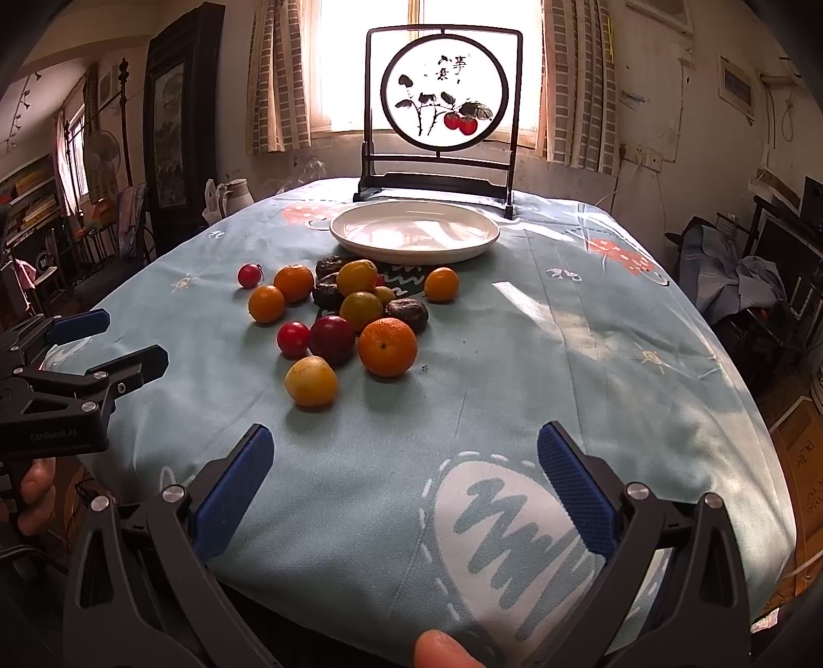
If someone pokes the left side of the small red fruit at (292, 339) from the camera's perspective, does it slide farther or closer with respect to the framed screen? closer
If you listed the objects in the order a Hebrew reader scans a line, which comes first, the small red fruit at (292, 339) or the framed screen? the framed screen
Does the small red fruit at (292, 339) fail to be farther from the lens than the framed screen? yes
